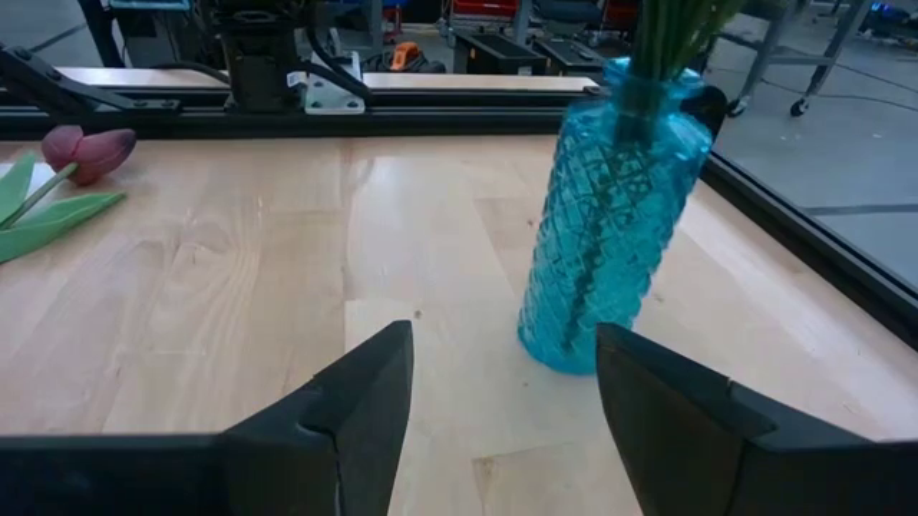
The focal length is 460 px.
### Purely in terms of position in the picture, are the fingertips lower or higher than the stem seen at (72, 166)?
Lower

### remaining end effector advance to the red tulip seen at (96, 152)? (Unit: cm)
About 21 centimetres

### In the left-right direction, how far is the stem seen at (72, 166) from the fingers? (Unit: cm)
Left: 26 centimetres

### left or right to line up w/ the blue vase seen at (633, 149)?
Right

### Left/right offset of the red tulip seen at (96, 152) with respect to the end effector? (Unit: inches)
Left: 10 inches

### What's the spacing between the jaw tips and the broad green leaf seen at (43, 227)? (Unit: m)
About 0.29 metres

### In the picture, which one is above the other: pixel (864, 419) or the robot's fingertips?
The robot's fingertips

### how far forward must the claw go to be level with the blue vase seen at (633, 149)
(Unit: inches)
About 2 inches

